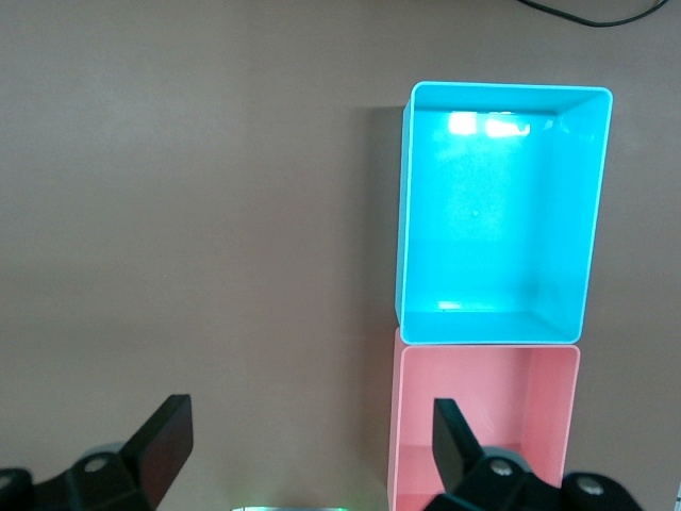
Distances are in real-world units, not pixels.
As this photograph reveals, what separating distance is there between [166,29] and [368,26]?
0.881 feet

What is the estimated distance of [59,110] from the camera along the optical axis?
1.817 ft

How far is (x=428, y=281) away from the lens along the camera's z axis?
622 millimetres

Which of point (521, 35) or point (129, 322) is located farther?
point (129, 322)

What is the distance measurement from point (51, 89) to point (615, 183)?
0.806 metres

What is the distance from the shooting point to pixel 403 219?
54.4cm

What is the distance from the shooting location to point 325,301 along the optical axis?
621 millimetres

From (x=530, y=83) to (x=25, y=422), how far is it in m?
0.912

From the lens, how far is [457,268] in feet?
2.033

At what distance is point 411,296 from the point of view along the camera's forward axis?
2.050 feet

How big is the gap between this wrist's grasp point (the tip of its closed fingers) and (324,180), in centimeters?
45.6

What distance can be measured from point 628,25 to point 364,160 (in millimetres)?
407

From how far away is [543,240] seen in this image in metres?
0.614

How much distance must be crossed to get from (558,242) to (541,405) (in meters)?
0.252

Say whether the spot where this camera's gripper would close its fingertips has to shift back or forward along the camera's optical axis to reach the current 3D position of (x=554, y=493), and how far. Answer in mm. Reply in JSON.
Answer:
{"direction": "back", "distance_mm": 63}

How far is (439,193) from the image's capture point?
0.597 m

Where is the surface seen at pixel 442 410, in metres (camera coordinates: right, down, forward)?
(0.033, 0.051, 0.137)

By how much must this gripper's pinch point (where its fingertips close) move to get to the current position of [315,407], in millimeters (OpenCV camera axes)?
(-33, 179, 489)

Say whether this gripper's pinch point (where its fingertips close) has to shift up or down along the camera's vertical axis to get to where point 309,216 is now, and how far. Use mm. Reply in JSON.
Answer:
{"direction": "up", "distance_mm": 118}

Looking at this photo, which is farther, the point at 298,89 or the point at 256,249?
the point at 256,249

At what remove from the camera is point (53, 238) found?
1.923 ft

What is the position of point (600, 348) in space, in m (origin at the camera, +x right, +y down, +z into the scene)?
(0.413, 0.147, 0.655)

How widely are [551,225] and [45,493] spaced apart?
63.1 cm

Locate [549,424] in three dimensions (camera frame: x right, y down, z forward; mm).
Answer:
(305, 247, 603)
